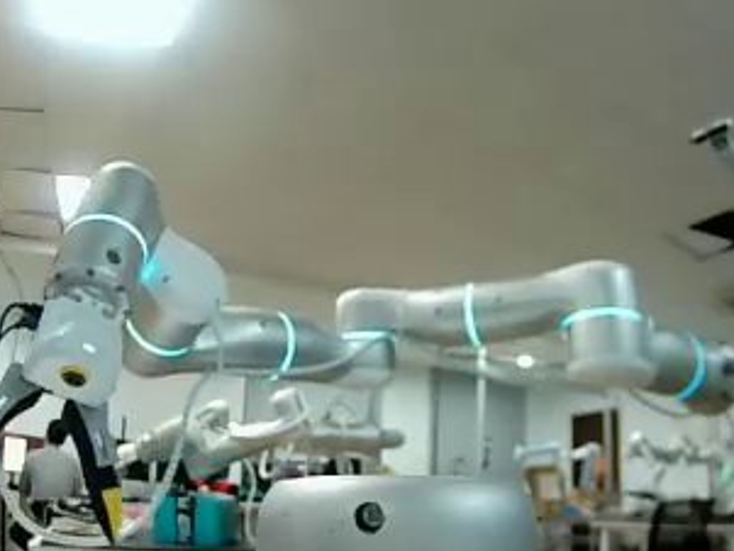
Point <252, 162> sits 2832 millimeters from the camera.
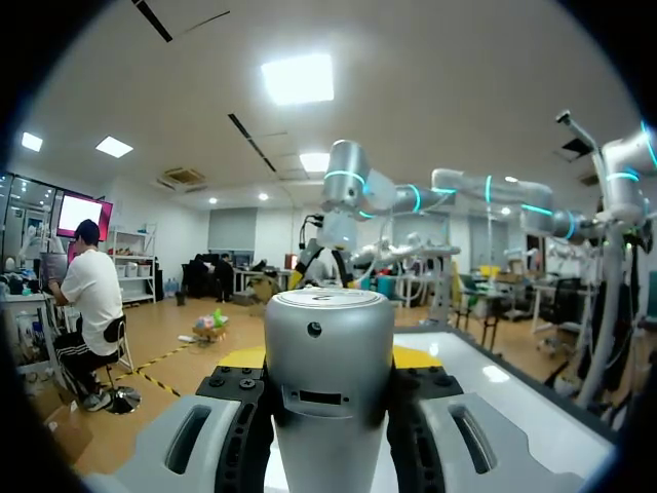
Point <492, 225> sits 4011 millimeters from the camera.
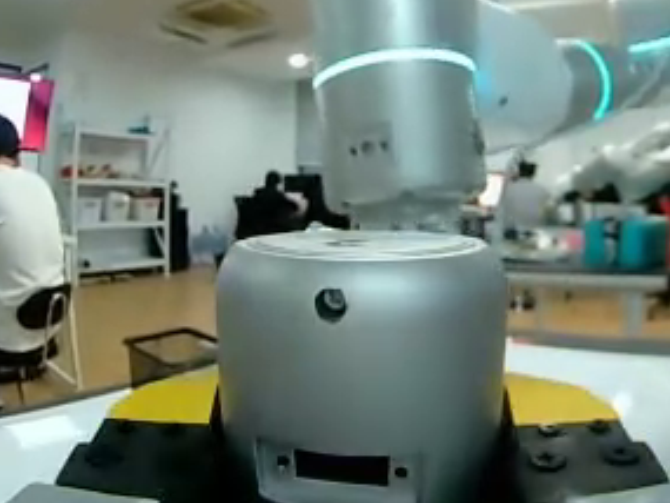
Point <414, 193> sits 261 millimeters from the camera.
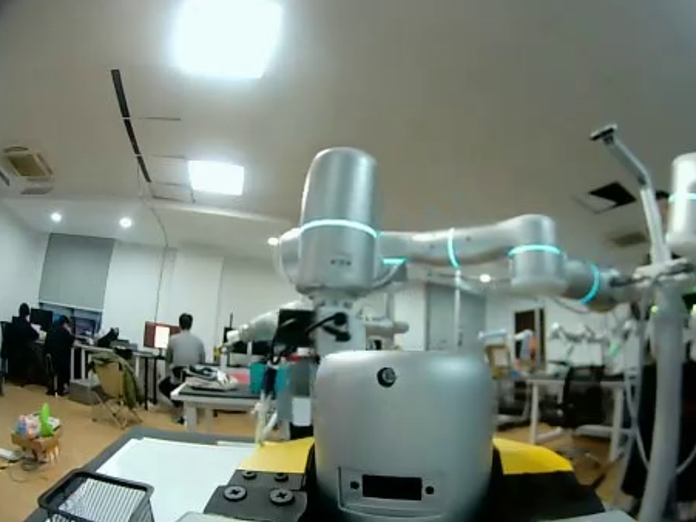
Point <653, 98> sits 1251 millimeters from the camera.
